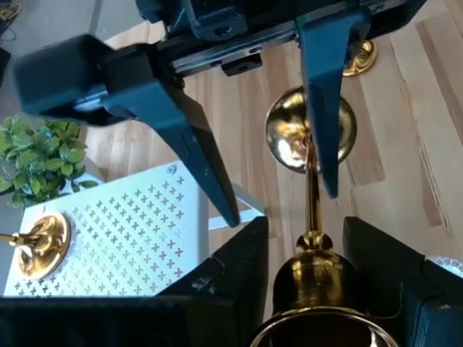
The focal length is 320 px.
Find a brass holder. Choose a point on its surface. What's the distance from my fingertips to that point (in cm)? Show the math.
Where the fingertips would meet: at (307, 239), depth ≈ 11.0 cm
Brass holder: at (365, 58), depth ≈ 44.7 cm
Forward = object depth − fingertip depth = 44.7 − 11.0 = 33.7 cm
Right of the fingertips ≈ 11.2 cm
Down from the fingertips ≈ -19.2 cm
Total distance = √(forward² + right² + down²) = √(33.7² + 11.2² + (-19.2)²) = 40.4 cm
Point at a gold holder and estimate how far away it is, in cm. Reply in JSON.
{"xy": [41, 244], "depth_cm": 30.9}
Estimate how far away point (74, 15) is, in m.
2.786
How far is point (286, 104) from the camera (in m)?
0.170
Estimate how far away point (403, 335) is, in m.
0.067
